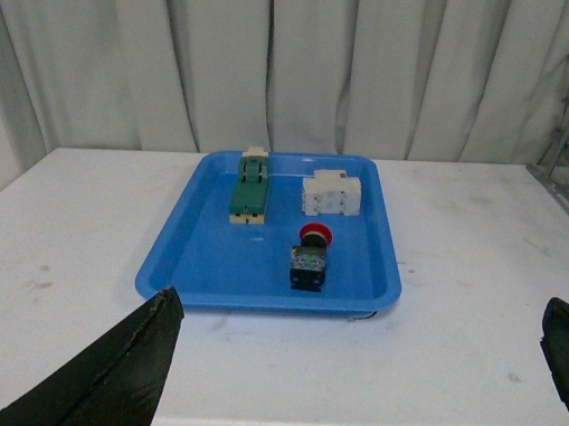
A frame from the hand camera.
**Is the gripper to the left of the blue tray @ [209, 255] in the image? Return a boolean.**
false

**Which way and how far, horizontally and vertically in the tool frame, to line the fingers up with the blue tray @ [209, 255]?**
5.1 in left / 9.7 in down

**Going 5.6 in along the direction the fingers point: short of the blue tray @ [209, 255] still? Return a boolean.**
true

